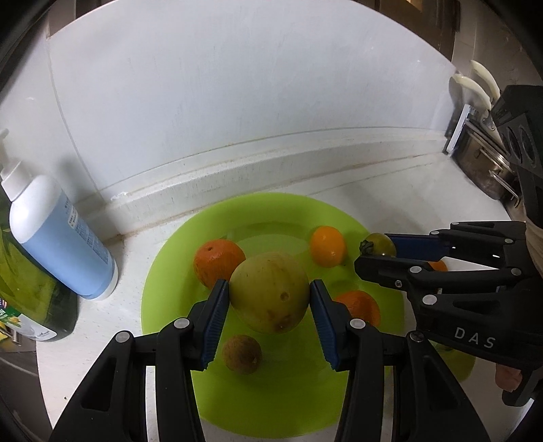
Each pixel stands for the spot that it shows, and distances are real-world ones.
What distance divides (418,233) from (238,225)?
0.220 meters

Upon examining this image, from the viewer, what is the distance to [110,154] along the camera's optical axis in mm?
149

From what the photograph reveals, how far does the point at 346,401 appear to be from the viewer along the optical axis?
0.043 metres

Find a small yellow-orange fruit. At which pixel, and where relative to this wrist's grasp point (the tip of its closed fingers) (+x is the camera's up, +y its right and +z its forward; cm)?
(328, 245), offset (2.2, 4.9, 3.7)

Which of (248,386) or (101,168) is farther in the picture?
(101,168)

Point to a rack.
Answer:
[482,153]

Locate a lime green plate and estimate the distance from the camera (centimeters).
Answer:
(170, 289), 15.4 centimeters

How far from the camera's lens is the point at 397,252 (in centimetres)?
13.4

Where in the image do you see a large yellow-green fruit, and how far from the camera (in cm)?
[270, 298], 9.8 cm

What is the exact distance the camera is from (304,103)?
20.1 cm

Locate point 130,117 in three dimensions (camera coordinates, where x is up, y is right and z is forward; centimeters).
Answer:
(10.1, -12.4, 13.5)

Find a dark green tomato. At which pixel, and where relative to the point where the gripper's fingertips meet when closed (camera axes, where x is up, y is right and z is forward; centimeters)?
[380,244], offset (2.6, 7.6, -0.3)

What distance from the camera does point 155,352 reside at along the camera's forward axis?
62 millimetres

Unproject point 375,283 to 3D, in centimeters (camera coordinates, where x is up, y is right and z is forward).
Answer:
(-4.6, 9.3, 16.1)

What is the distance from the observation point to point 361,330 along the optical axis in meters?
0.070

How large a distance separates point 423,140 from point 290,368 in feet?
1.517

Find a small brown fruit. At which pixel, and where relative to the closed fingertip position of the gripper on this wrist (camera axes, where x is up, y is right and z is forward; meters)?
(242, 354), offset (-0.043, -0.017, -0.015)

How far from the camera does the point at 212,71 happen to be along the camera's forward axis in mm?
140

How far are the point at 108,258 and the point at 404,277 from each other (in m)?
0.236

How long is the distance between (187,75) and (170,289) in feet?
0.601

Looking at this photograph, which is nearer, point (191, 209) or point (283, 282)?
point (283, 282)

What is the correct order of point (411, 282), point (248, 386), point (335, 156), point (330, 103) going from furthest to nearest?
point (335, 156) > point (330, 103) > point (248, 386) > point (411, 282)

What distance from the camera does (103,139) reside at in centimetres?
13.4
